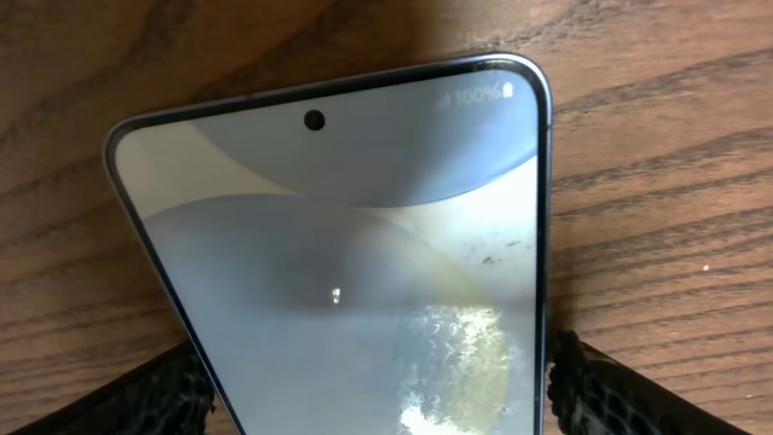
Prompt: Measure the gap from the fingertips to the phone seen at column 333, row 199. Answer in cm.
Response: 4.3

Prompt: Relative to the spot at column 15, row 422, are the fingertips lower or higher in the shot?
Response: higher

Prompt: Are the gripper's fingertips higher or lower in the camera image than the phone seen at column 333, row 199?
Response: lower

